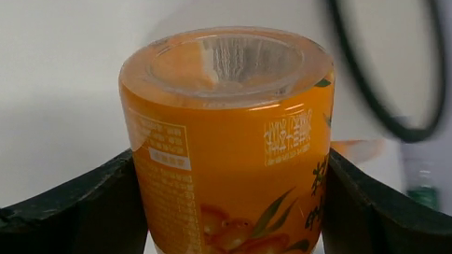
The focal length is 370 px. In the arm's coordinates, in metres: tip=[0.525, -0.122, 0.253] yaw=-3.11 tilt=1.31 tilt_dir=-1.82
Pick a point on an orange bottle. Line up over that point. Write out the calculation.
Orange bottle: pixel (227, 106)
Going straight down, the gripper lands at: (46, 189)
Gap right in the image ~ -0.048 m (as if seen from straight overhead; perspective puts the point's pixel right of the landing spot)
Gap up in the image ~ -0.003 m
Image right, in the arm's axes = (cos(yaw), sin(yaw)) = (cos(-3.11), sin(-3.11)) = (-1.000, -0.032)
Image up, in the arm's axes = (-sin(yaw), cos(yaw)) = (0.032, -1.000)
Move = gap right * image right + gap up * image up = -0.048 * (-1.000, -0.032) + (-0.003) * (0.032, -1.000) = (0.048, 0.005) m
Target = tip + move = (0.525, -0.122) + (0.048, 0.005) = (0.573, -0.117) m
Distance to move = sqrt(0.048**2 + 0.005**2) = 0.048 m
Lined up already (within 0.02 m)? 0.048 >= 0.02, so no
